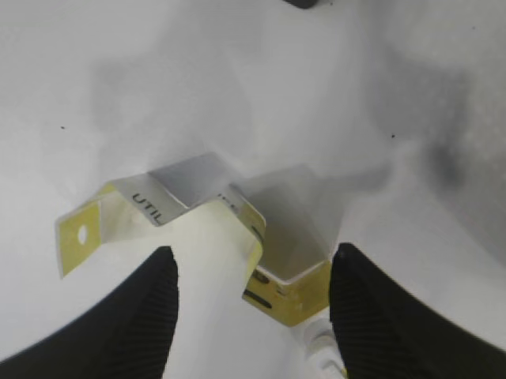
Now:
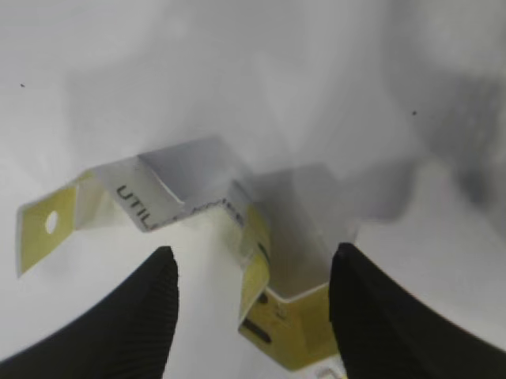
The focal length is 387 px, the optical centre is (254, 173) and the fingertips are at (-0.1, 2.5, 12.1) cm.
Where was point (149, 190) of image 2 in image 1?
[159, 197]
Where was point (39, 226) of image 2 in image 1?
[72, 236]
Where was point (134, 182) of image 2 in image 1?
[146, 191]
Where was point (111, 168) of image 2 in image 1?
[126, 181]
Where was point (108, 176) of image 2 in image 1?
[124, 187]
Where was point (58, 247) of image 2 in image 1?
[90, 256]
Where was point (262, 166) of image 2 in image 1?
[253, 171]
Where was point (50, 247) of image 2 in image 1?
[84, 255]
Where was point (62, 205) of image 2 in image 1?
[90, 220]
